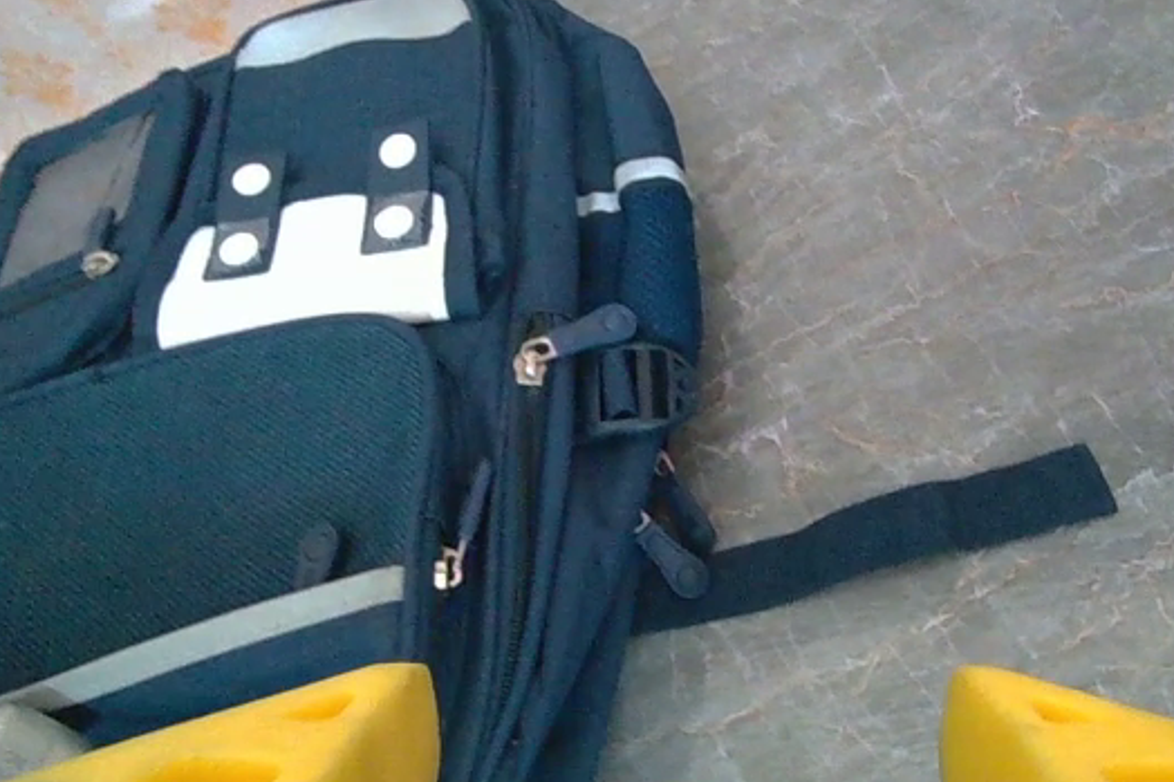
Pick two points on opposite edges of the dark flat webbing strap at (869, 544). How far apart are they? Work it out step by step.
Real size ≈ 2.5 cm
Opposite edges: (858, 502), (877, 572)
Size in pixels = √((877 - 858)² + (572 - 502)²) = 73 px
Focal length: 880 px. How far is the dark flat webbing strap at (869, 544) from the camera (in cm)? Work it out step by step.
Depth = focal length · real size / size in pixels = 880 · 2.5 / 73 = 30.1 cm
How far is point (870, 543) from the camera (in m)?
0.287
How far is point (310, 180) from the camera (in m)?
0.338
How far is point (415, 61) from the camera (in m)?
0.364
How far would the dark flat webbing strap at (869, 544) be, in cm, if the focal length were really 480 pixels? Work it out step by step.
Depth = focal length · real size / size in pixels = 480 · 2.5 / 73 = 16.4 cm
